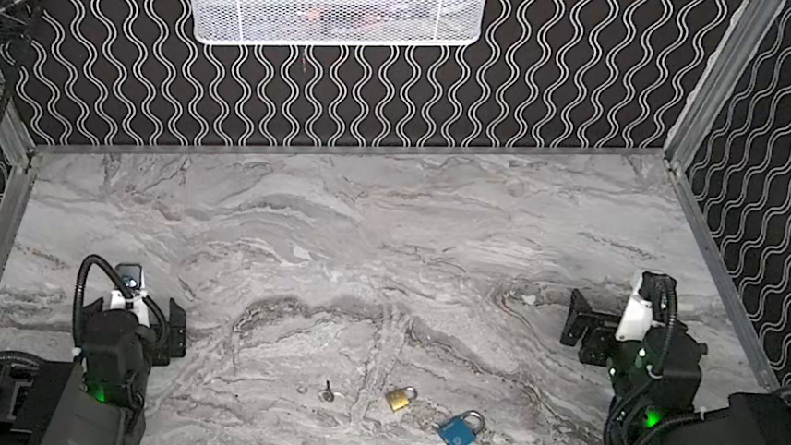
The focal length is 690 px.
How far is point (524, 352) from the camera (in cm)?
98.4
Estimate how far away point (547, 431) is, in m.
0.907
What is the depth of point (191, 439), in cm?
90.0
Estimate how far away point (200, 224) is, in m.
1.123
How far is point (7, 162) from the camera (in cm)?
124.1
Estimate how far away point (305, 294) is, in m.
1.043
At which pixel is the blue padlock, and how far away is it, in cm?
(461, 432), 89.9 cm
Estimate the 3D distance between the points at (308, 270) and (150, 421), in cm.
32.0
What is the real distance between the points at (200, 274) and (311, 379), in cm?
24.6
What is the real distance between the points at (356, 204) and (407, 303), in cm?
20.5
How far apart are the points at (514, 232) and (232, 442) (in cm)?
55.3
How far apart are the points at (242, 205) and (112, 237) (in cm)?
21.5
